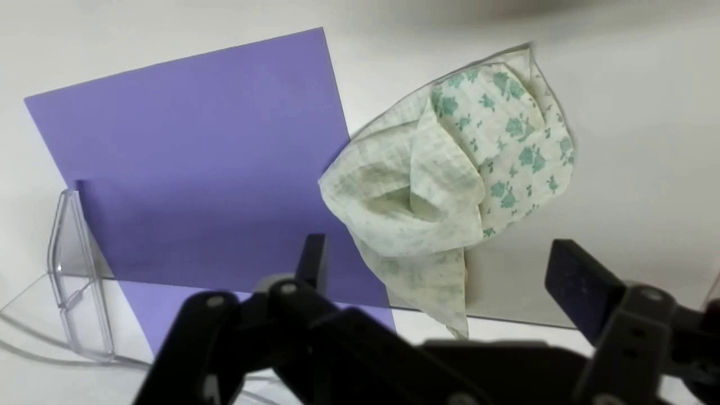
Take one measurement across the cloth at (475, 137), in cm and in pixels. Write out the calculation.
True span: about 22.5 cm
Endpoints: (379, 278), (532, 55)
Span in the image = sqrt((532 - 379)^2 + (278 - 55)^2) = 270 px
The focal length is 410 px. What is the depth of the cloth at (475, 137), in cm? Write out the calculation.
Distance from the camera = focal length * true span / span in the image = 410 * 22.5 / 270 = 34.2 cm
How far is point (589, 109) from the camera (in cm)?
34.2
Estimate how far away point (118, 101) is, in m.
0.344
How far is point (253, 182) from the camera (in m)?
0.371
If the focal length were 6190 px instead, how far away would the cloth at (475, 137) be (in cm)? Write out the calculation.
Distance from the camera = focal length * true span / span in the image = 6190 * 22.5 / 270 = 515.8 cm
